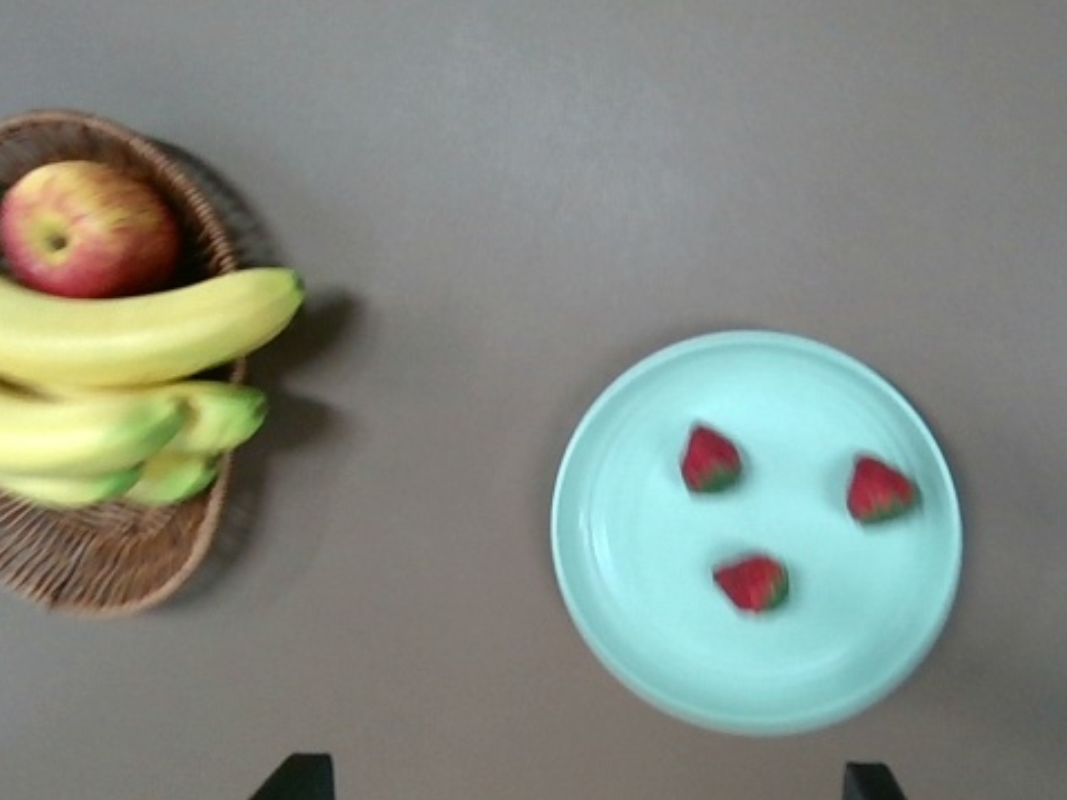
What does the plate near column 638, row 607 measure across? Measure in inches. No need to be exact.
8 inches

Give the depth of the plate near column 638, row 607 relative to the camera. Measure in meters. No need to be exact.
0.46 meters

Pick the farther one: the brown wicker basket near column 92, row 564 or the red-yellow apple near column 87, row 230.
The brown wicker basket

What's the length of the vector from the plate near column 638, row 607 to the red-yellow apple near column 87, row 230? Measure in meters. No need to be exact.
0.33 meters

